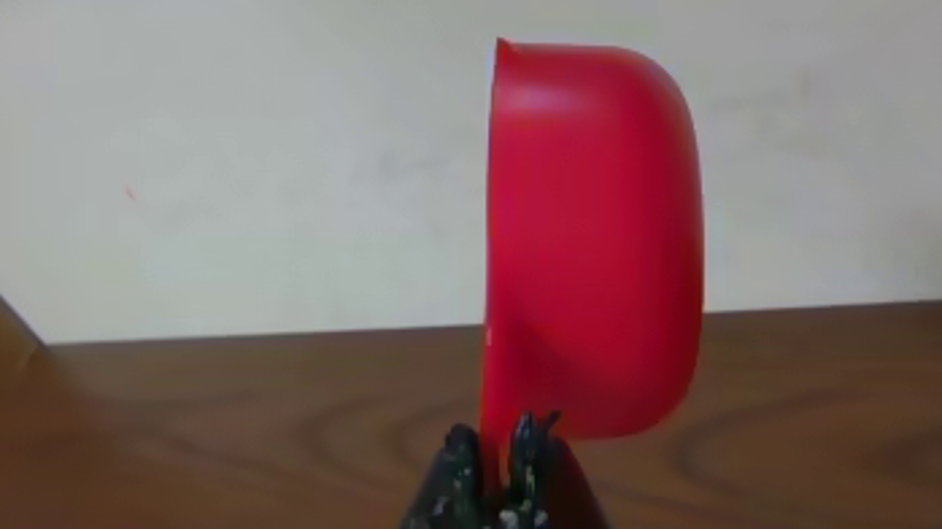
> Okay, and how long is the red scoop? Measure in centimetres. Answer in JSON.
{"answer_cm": 4.7}
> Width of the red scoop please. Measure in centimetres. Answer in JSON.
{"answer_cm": 2.5}
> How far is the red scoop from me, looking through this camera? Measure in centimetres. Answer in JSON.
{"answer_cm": 10.1}
